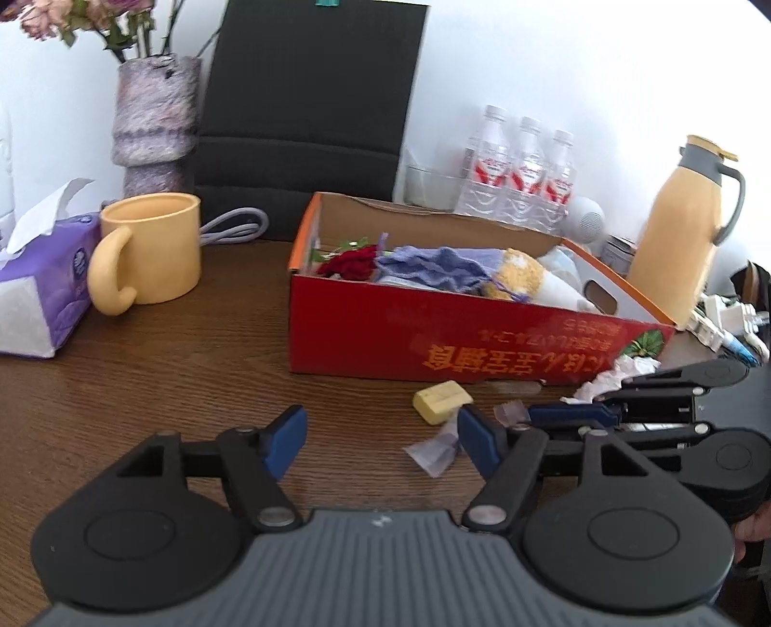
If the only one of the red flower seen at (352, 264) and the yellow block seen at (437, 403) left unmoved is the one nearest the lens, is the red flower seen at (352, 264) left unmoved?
no

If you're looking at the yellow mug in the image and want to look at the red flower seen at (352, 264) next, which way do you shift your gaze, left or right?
right

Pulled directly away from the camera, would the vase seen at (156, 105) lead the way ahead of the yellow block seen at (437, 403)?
yes

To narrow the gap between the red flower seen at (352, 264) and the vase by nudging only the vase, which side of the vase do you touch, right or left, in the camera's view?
left

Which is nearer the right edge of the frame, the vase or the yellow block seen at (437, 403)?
the yellow block

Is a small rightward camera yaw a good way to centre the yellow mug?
no

